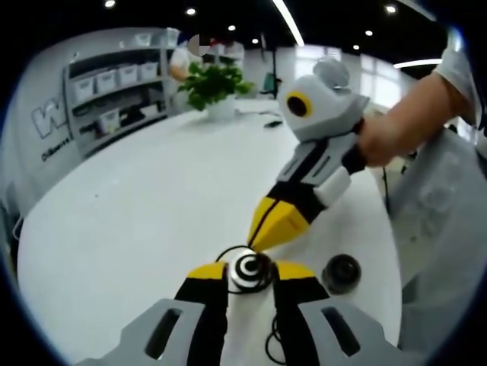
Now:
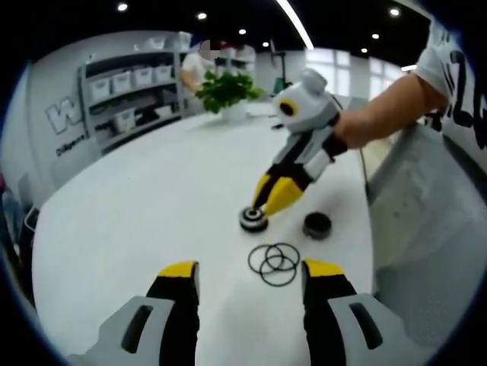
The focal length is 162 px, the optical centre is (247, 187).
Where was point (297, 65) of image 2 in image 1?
[287, 61]
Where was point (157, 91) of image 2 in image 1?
[142, 90]
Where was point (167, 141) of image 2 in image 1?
[146, 144]
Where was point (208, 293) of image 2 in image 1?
out of view
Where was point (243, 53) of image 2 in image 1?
[231, 50]
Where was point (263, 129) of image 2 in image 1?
[254, 128]
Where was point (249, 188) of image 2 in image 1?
[243, 214]
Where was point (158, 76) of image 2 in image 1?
[144, 74]
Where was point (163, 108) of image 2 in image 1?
[149, 107]
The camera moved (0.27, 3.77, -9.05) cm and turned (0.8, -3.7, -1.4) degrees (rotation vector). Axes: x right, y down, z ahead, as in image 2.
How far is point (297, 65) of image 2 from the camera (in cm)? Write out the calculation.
In image 1: (287, 61)
Lens distortion: too large to triangulate
Depth ≈ 363.3 cm
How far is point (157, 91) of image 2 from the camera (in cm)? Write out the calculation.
In image 1: (142, 90)
Lens distortion: too large to triangulate
Depth ≈ 205.9 cm
